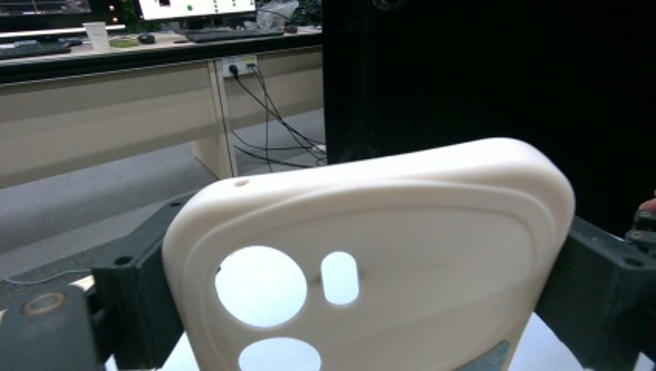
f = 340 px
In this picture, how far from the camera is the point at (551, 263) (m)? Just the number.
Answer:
0.076
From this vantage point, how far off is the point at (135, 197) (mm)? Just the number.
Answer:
1797
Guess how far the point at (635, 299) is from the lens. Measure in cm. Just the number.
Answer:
6.4
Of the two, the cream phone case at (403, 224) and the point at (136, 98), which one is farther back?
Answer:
point at (136, 98)
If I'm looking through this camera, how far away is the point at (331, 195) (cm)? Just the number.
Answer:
6.3
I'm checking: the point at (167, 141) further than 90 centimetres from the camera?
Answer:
yep
